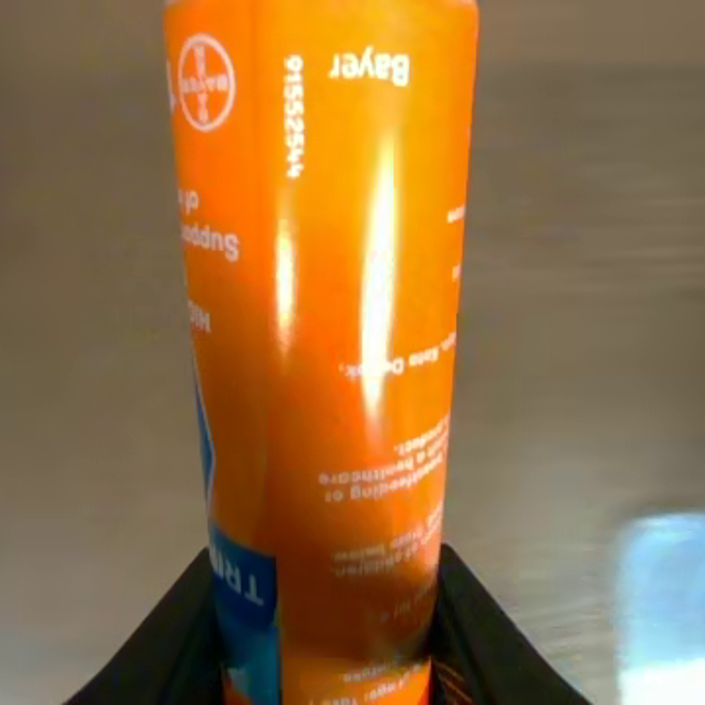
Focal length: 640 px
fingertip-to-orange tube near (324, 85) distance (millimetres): 71
